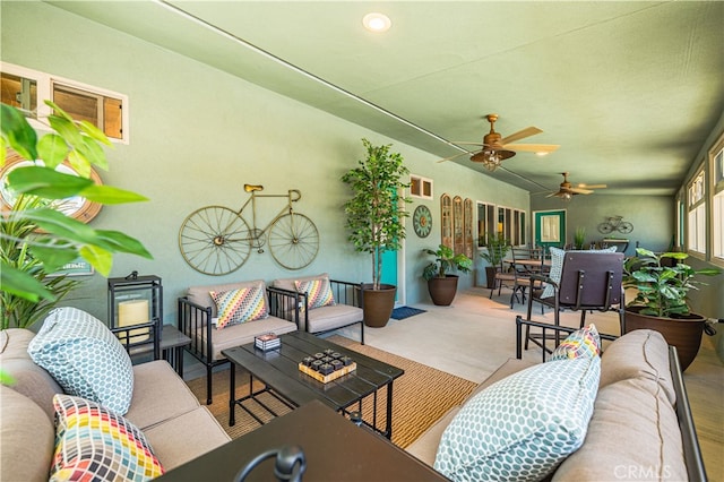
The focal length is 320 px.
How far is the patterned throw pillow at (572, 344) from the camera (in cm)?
139.5
